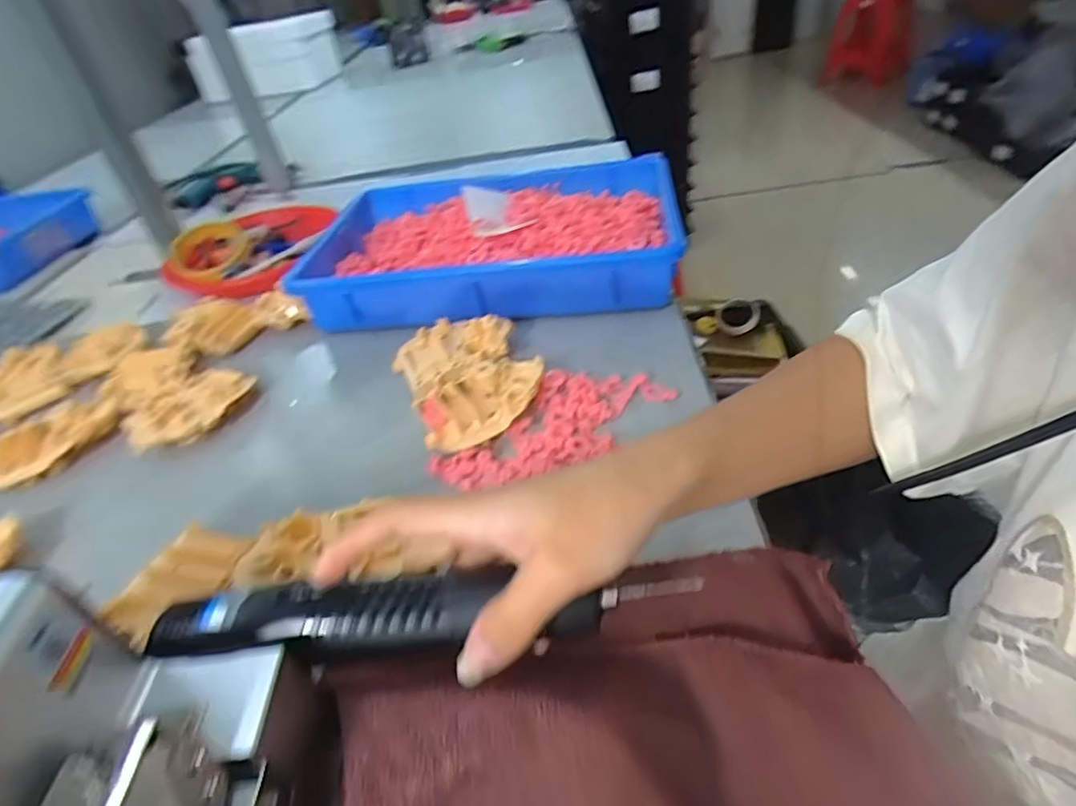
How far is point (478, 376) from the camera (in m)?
0.446
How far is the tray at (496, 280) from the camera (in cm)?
60.7
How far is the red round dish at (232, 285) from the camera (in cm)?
72.0
